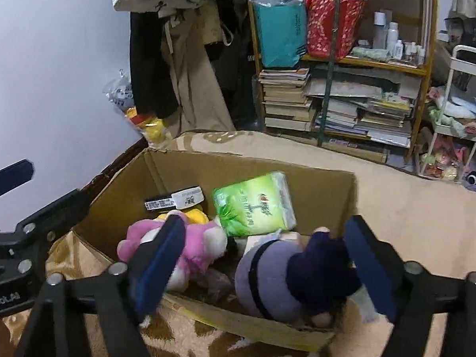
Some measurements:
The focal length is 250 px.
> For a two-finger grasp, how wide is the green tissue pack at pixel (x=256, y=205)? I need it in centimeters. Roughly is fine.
5 cm wide.
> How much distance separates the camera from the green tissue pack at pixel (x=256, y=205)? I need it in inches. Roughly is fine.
It's 9 in away.
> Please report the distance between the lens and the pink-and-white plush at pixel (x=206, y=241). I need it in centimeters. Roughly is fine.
21 cm from the camera.
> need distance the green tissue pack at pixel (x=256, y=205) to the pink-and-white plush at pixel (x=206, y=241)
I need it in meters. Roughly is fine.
Around 0.06 m.
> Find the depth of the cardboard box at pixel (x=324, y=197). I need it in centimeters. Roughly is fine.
It's about 24 cm away.
